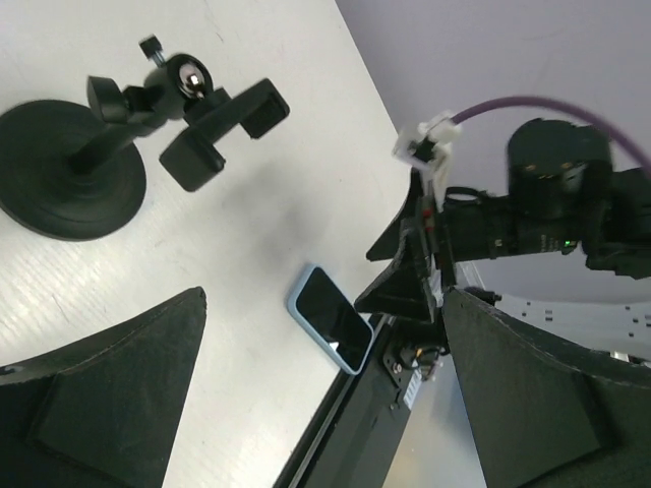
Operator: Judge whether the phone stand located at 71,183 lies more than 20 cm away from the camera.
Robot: yes
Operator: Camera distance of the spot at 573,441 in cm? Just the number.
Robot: 7.1
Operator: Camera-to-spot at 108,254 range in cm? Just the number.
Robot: 33.2
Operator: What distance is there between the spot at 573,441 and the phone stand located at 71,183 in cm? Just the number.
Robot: 34.4
